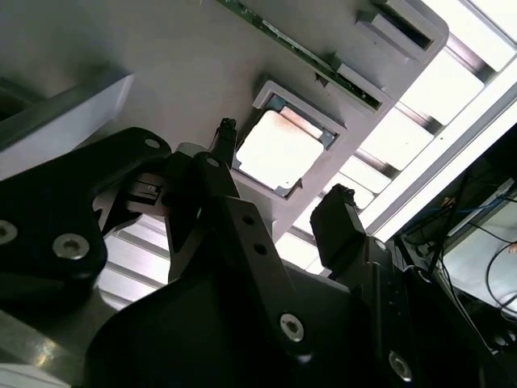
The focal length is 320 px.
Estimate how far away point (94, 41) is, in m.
0.179
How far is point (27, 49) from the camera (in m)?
0.182
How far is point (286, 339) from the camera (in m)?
0.060
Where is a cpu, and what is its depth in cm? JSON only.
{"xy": [278, 150], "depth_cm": 19.4}
